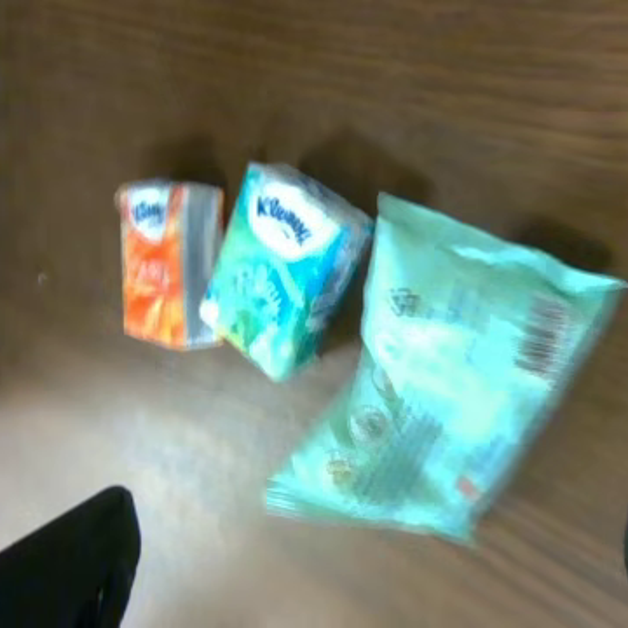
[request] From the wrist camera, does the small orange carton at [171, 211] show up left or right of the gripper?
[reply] left
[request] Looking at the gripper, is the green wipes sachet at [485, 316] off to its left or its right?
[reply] right
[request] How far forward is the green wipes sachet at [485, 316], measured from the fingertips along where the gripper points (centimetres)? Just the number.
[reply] 8.3
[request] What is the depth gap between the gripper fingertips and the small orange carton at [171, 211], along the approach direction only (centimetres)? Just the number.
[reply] 17.6
